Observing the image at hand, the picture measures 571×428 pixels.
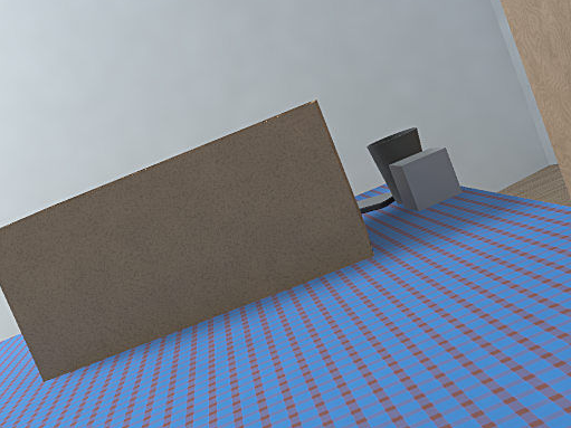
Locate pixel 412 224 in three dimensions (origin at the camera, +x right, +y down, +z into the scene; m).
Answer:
(0.145, 0.011, 0.983)

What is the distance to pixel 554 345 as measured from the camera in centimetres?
47.8

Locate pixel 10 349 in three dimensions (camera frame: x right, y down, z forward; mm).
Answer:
(-399, 196, 1256)

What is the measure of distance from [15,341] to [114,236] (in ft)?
1.651

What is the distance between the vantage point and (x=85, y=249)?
0.907m

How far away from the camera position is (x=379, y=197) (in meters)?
1.230

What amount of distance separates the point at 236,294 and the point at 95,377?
165 millimetres

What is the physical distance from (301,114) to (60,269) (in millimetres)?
300

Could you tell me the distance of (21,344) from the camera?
125.6 cm

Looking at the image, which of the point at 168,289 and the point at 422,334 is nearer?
the point at 422,334

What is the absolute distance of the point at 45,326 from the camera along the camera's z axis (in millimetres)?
921

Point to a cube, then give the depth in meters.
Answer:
[426,179], 1.046 meters

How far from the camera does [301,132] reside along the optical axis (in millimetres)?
880

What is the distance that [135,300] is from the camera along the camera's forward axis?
0.912 metres

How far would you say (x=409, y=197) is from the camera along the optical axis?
1063 mm

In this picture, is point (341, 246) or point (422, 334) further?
point (341, 246)

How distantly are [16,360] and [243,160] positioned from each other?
1.550 ft
